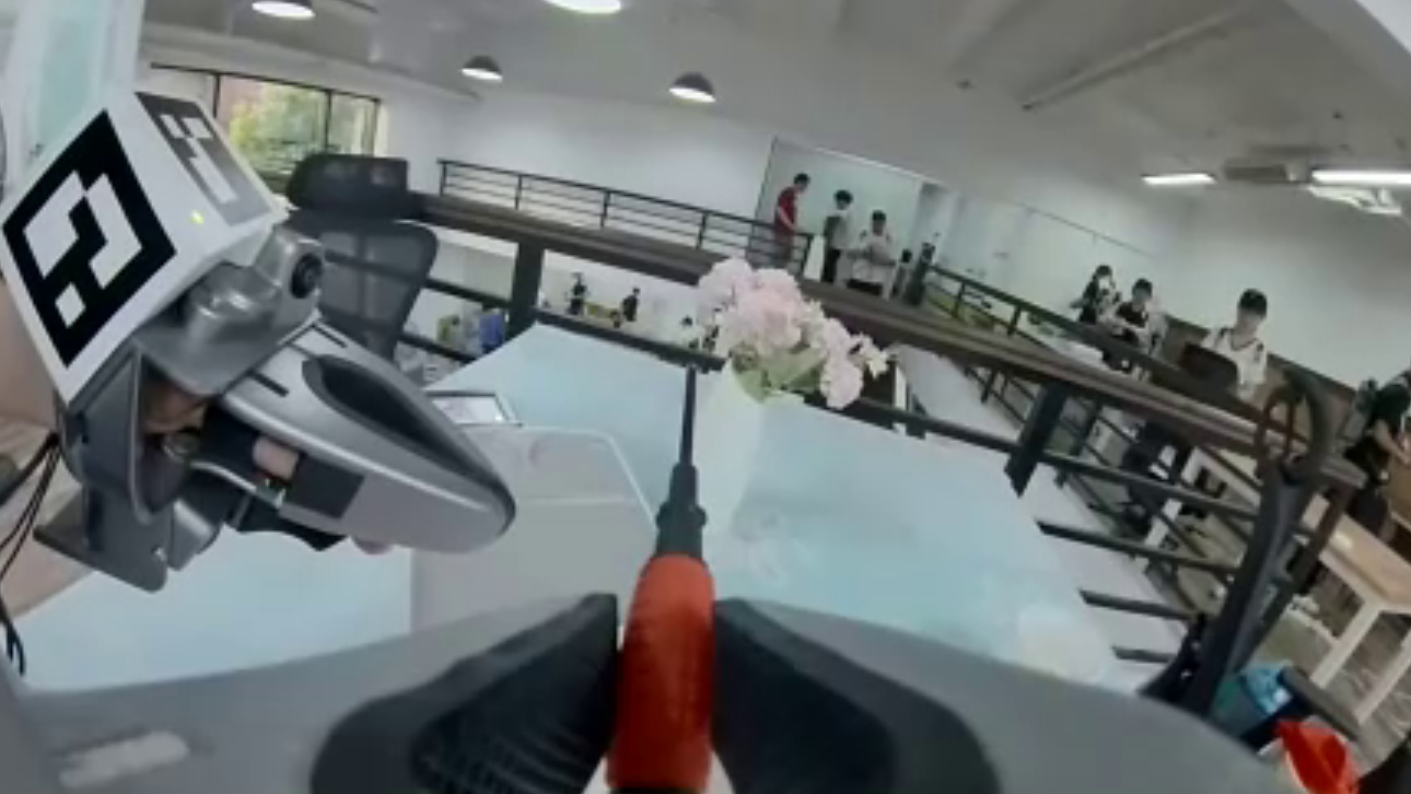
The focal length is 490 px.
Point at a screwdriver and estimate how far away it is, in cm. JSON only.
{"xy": [661, 657], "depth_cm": 10.6}
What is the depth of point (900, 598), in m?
0.511
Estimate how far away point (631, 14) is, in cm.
473.8
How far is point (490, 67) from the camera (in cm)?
505.8
